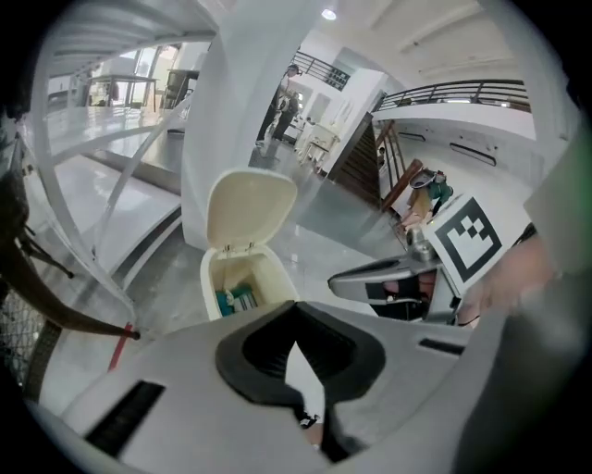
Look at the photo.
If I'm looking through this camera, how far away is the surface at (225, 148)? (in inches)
Approx. 16.1 in.
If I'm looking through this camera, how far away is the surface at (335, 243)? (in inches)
Approx. 34.6 in.
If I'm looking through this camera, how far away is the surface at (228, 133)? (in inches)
Approx. 14.8 in.
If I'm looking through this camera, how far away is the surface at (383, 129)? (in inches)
Approx. 128.9 in.
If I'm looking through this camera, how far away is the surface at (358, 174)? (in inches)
Approx. 106.4 in.
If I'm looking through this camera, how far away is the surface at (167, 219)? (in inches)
Approx. 24.2 in.
